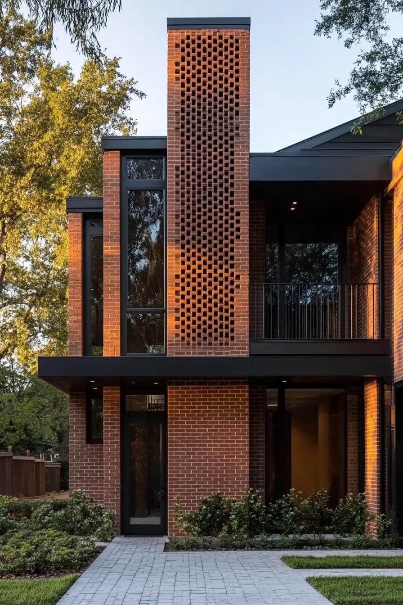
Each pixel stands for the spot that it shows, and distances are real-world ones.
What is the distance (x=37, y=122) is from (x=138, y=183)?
482 inches

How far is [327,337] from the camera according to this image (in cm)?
1541

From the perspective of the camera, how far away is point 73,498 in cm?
1473

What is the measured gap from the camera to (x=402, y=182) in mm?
13273

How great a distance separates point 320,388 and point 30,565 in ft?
23.0

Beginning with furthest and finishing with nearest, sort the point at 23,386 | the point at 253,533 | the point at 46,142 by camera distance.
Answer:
the point at 23,386, the point at 46,142, the point at 253,533

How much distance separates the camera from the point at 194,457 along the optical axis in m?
14.0

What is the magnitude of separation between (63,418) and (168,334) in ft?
61.0

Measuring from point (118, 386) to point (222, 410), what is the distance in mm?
2124

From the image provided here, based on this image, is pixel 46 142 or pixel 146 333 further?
pixel 46 142

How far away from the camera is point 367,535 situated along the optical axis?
13906mm

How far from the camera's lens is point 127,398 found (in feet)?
49.9

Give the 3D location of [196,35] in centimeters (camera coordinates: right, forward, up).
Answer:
(-9, 1466, 501)

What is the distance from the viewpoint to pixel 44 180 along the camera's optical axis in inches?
995

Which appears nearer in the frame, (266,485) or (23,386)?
(266,485)

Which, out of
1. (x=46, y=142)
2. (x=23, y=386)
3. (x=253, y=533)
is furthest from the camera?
(x=23, y=386)

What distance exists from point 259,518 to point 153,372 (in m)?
3.14

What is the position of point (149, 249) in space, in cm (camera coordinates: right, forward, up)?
(-99, 1474, 100)

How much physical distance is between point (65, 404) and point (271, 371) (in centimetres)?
1864

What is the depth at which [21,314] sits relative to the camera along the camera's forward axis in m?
26.8

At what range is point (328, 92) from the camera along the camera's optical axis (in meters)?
14.5

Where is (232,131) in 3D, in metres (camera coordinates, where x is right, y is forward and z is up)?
(0.57, 14.53, 3.18)
